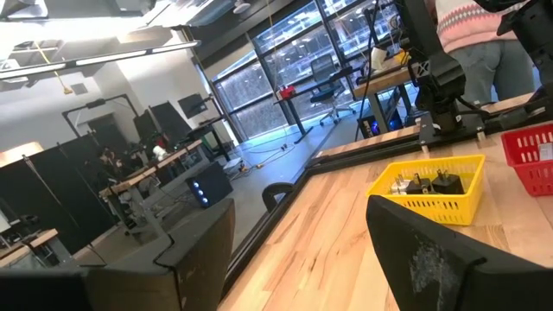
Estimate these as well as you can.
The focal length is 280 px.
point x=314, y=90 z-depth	15 feet
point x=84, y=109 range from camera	12 feet
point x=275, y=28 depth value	15 feet
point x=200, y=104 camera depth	15 feet
